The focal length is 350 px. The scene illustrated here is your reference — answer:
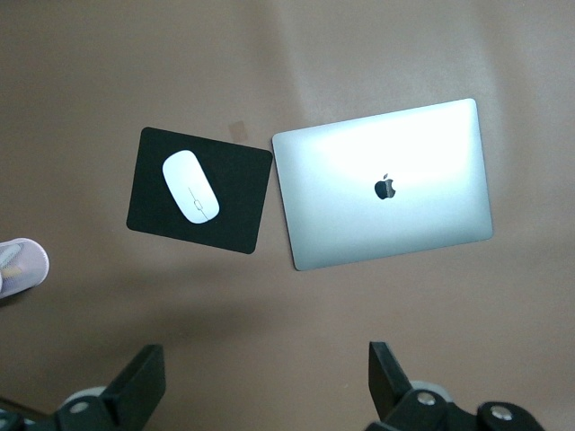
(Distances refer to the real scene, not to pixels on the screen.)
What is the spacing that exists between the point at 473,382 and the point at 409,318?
149 millimetres

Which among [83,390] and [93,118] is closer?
[93,118]

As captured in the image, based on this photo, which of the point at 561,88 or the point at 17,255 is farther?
the point at 17,255

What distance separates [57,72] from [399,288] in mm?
624

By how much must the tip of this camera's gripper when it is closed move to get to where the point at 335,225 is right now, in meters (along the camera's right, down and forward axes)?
(0.079, -0.052, 0.366)

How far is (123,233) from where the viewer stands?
55.0cm

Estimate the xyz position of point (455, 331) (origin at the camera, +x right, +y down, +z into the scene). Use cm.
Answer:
(26.0, 17.7, 54.3)

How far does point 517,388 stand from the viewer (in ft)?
1.797

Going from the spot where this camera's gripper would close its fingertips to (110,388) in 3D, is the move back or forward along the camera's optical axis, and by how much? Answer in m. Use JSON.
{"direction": "back", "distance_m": 0.048}

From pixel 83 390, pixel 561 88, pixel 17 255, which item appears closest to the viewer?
pixel 561 88

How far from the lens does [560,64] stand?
50.0 centimetres

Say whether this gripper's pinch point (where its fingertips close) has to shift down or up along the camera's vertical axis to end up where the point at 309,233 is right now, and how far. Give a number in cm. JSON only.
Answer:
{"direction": "up", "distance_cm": 4.0}

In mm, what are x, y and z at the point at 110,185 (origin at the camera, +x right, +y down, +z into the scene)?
(-283, -53, 544)

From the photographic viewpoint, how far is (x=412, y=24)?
503mm

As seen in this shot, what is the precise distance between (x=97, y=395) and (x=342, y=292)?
18.05 inches

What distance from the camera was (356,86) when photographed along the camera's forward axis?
0.514 m

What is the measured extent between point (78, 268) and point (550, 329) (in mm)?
753

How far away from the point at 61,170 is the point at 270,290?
0.381m

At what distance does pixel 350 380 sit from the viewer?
558 mm

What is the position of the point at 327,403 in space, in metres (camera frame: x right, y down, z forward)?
(0.060, 0.300, 0.563)

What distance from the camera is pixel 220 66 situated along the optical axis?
52.0cm

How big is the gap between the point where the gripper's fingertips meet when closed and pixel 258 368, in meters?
0.439

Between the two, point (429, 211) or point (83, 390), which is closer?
point (429, 211)

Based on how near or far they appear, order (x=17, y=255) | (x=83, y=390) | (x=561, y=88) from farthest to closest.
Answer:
(x=83, y=390) > (x=17, y=255) > (x=561, y=88)

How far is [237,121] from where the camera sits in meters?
0.526

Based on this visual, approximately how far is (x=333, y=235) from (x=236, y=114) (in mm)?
235

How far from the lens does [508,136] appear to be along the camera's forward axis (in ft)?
1.680
